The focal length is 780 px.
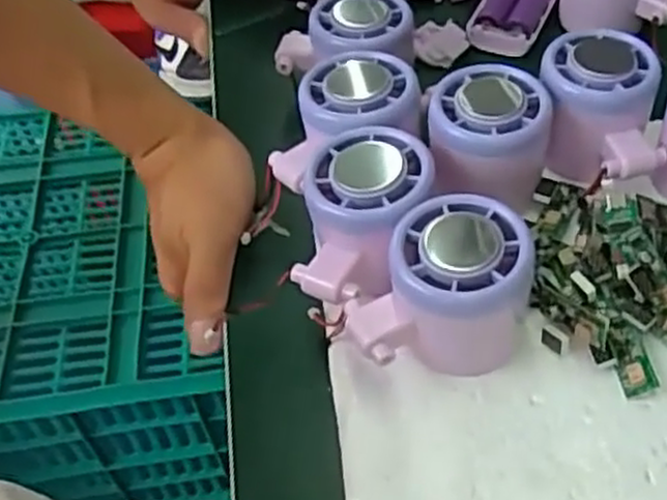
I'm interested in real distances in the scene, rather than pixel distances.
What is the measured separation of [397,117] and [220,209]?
0.092 meters

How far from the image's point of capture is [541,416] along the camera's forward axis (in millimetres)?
304

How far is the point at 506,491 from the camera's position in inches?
11.16

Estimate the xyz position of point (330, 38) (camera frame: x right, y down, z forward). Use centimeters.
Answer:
(0.0, -11.0, 41.6)

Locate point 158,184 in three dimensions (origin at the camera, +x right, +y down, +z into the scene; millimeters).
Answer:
(-83, -31, 396)

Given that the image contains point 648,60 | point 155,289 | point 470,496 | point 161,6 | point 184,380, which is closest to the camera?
point 470,496

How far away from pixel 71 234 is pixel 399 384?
2.143ft

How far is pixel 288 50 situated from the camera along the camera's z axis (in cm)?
44.6

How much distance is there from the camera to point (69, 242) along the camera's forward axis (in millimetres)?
887

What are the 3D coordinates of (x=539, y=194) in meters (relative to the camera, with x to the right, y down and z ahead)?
(0.099, -0.027, 0.365)

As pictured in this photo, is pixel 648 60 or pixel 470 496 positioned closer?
pixel 470 496

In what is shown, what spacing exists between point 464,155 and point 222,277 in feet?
0.403

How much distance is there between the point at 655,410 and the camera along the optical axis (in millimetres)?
298

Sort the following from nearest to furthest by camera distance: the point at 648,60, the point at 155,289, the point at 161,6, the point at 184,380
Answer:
the point at 648,60, the point at 161,6, the point at 184,380, the point at 155,289

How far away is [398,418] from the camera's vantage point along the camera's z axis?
31.1 cm

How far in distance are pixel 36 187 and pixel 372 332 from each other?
738 millimetres

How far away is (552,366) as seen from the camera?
31.8 centimetres

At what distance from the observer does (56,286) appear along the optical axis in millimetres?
857

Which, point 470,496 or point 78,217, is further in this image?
point 78,217

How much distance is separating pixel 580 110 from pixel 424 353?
5.43 inches

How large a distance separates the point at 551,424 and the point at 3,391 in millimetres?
602

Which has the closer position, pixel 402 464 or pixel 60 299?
pixel 402 464

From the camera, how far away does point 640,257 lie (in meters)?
0.317
